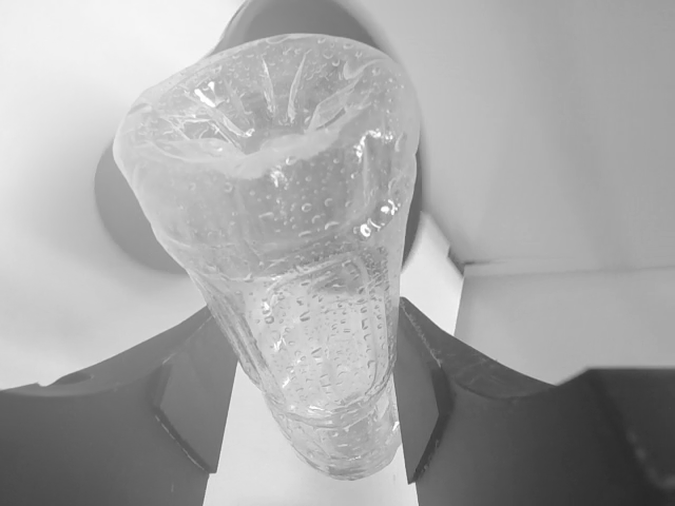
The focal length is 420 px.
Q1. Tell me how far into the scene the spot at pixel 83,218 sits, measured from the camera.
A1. 416mm

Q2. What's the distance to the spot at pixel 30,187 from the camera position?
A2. 382mm

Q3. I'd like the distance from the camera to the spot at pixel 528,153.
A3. 768mm

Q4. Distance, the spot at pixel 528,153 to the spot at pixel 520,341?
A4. 468mm

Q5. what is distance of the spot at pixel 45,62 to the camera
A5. 398mm

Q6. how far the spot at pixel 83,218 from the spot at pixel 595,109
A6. 737mm

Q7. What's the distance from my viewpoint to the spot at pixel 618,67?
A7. 587mm

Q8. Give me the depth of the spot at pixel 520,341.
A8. 998mm

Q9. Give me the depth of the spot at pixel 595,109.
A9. 650mm

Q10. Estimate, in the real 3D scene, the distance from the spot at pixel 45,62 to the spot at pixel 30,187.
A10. 125mm

